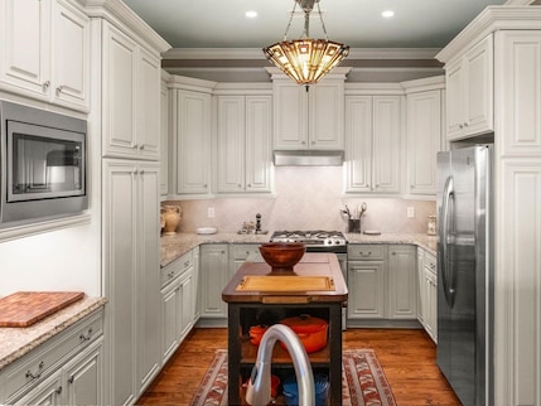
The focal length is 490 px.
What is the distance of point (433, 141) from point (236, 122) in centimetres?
202

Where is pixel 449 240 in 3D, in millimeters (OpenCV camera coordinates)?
(1239, 257, 3292)

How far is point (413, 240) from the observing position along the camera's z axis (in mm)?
4749

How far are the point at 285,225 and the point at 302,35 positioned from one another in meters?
2.02

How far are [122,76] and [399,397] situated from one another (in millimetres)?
2792

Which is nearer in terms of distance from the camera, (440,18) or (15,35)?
(15,35)

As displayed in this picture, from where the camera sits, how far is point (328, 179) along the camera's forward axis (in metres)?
5.34

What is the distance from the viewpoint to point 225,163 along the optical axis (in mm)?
5118

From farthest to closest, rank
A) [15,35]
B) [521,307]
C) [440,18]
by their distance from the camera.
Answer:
[440,18] > [521,307] > [15,35]

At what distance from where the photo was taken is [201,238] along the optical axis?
16.3ft

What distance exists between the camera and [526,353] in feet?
9.39

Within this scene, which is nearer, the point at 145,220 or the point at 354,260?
the point at 145,220

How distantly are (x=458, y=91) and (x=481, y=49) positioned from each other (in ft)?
1.74

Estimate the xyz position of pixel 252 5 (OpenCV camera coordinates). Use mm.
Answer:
(-141, -1606, 3909)

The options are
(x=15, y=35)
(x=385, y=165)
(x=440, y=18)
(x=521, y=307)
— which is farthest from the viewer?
(x=385, y=165)

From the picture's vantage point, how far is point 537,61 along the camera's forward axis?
109 inches

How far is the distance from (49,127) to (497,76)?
2461 millimetres

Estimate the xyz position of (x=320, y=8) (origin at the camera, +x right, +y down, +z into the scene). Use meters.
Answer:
(0.42, -1.60, 3.90)

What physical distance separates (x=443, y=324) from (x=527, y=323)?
0.76 metres

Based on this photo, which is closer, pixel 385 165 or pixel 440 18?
pixel 440 18

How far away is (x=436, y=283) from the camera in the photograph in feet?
12.4

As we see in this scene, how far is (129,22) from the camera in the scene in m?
2.95

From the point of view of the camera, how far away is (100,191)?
106 inches
